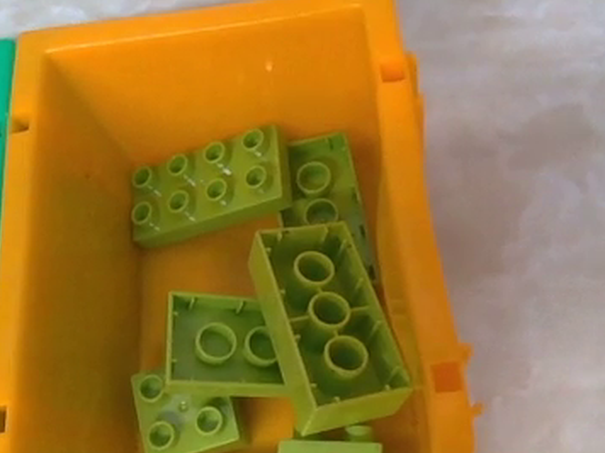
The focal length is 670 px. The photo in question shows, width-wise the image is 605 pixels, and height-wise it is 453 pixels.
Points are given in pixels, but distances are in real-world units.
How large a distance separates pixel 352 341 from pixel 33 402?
0.299 feet

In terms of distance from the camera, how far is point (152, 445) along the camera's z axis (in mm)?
211

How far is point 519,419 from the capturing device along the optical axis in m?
0.22

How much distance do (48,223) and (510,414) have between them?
0.16 meters

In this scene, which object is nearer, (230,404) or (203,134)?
(230,404)

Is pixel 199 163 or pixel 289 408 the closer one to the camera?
pixel 289 408

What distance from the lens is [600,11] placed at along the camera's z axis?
28.0cm

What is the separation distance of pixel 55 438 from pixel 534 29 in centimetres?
24.0

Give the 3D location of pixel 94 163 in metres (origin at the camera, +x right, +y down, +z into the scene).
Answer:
(-0.073, -0.022, 0.241)

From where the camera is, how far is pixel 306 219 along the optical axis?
0.25m

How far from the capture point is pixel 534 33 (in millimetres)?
282

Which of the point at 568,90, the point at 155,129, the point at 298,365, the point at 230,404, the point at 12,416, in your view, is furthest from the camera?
the point at 568,90

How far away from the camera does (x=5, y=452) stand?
0.551 feet

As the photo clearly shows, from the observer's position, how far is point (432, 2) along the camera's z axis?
0.30 m

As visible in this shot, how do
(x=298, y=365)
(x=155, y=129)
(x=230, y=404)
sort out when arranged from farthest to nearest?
(x=155, y=129) → (x=230, y=404) → (x=298, y=365)

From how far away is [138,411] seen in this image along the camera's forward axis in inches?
8.72

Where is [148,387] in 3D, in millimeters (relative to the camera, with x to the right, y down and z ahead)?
(-51, 54, 224)

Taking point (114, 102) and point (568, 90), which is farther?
point (568, 90)

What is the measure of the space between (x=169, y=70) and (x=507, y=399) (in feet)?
0.52

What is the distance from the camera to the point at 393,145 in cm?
18.4

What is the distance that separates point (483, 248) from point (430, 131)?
0.06 m

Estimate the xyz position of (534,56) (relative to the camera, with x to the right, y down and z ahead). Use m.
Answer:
(0.096, -0.070, 0.277)

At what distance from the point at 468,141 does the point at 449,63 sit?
1.50 inches
